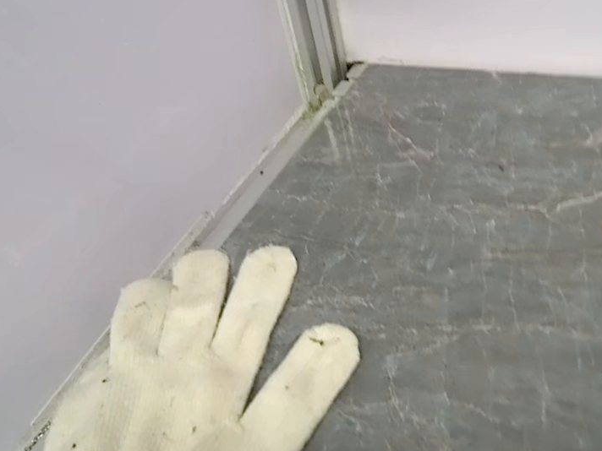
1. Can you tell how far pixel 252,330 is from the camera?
About 11.6 inches from the camera.
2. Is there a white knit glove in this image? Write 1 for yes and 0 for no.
1
